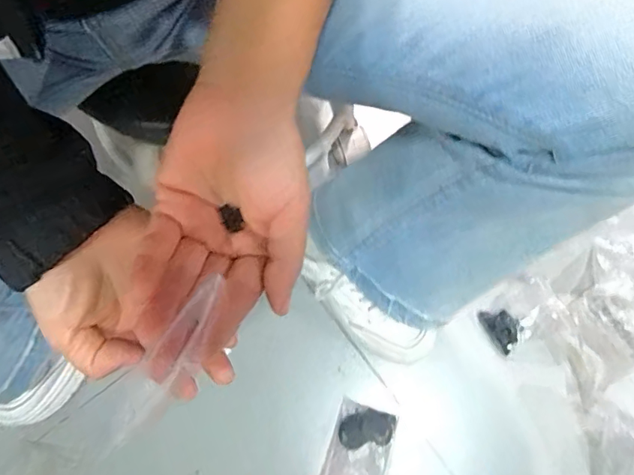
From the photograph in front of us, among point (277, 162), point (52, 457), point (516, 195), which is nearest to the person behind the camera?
point (277, 162)

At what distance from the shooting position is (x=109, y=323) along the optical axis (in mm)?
287

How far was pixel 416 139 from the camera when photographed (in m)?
0.327

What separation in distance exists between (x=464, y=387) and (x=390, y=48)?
440 mm

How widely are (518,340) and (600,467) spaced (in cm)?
14.5

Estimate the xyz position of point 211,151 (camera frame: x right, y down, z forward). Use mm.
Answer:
(-50, -43, 228)

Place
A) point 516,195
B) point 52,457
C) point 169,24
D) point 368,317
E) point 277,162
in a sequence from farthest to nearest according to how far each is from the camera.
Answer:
1. point 52,457
2. point 368,317
3. point 169,24
4. point 516,195
5. point 277,162

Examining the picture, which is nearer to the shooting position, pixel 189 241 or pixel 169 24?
pixel 189 241

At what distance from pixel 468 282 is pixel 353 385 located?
23.2 centimetres

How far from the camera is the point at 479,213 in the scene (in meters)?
0.323

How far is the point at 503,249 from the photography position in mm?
357

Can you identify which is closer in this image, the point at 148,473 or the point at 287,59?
the point at 287,59

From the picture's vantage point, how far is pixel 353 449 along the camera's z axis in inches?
21.52

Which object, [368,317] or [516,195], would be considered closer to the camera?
[516,195]

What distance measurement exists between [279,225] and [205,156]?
0.049 m

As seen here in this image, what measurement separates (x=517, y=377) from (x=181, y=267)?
1.553 feet

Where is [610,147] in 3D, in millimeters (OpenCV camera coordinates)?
(144, -44, 219)

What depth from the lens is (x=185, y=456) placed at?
1.922 ft

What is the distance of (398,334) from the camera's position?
20.63 inches

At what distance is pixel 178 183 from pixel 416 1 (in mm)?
164

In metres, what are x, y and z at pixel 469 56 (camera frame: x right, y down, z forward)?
(0.082, -0.098, 0.239)

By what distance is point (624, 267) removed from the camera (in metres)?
0.567

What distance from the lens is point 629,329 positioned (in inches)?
21.86
